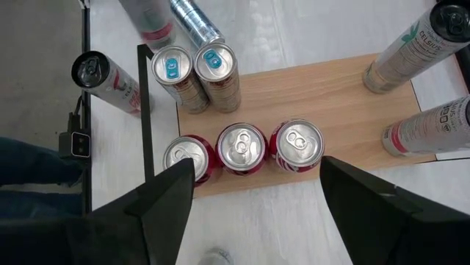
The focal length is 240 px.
Q1. Could a small leftward step, from the camera's view, help line the gripper up with the silver can at <175, 76>?
A1. yes

Q2. To bring the silver can at <175, 76> within the gripper's grasp, should the gripper travel toward the camera image's left side?
A2. yes

Q3. Taking max over x of the image's centre point and the pale can at <433, 132>, which would be picked, the object or the centre?
A3. the object

Q4. Which sideways error, left or right from the camera's view, does the pale can at <433, 132> have when the gripper is the reference?
A4. right

